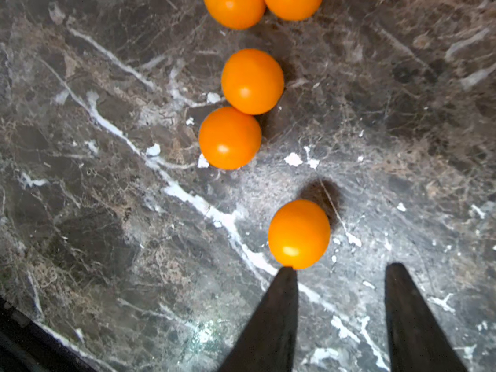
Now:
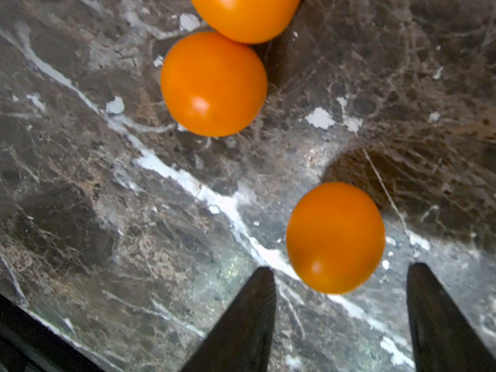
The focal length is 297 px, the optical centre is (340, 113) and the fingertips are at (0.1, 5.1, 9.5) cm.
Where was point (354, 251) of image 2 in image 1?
[314, 249]
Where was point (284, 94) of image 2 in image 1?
[271, 144]
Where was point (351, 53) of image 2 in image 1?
[312, 120]
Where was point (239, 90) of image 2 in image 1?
[246, 141]
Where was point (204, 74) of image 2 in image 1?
[226, 132]
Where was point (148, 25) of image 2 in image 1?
[186, 98]
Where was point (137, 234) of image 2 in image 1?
[155, 247]
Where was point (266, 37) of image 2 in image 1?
[263, 111]
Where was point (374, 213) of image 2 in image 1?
[326, 221]
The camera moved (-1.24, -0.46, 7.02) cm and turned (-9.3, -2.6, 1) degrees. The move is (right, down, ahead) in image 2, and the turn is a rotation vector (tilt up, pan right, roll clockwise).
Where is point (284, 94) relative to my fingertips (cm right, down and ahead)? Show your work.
Same point in image 1: (271, 144)
Lens distortion: small
With the camera's turn undone = (271, 144) rotated by (9.3, 2.6, -1) degrees = (285, 97)
Disparity in y = 97 − 94 = 3 px, too small to triangulate
Depth ≈ 11.4 cm
Right of the camera = (x − centre x) × depth / focal length = (284 − 340) × 11.4 / 297 = -2.1 cm
Down from the camera = (y − centre y) × depth / focal length = (94 − 113) × 11.4 / 297 = -0.7 cm
Offset = (right, down, depth) − fingertips = (-2.1, -0.7, 11.4) − (0.1, 5.1, 9.5) = (-2.2, -5.8, 1.9) cm
Would closing now pinch that exact spot? no
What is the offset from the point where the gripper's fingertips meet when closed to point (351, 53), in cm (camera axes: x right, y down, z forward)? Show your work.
Same point in image 1: (312, 120)
Lens distortion: small
With the camera's turn undone = (312, 120) rotated by (9.3, 2.6, -1) degrees = (325, 72)
Disparity in x = 325 − 351 = -26 px
Pixels from centre = 325 − 340 = -15 px
Depth = (focal length × move right − pixels from centre × move ahead) / disparity = (297 × (-1.24) − (-15) × 7.02) / (-26) = (-368.28 − (-105.3)) / (-26) = -262.98 / (-26) = 10.1 cm
Right of the camera = (x − centre x) × depth / focal length = (351 − 340) × 10.1 / 297 = 0.4 cm
Down from the camera = (y − centre y) × depth / focal length = (53 − 113) × 10.1 / 297 = -2.0 cm
Offset = (right, down, depth) − fingertips = (0.4, -2.0, 10.1) − (0.1, 5.1, 9.5) = (0.3, -7.1, 0.6) cm
Would closing now pinch that exact spot? no
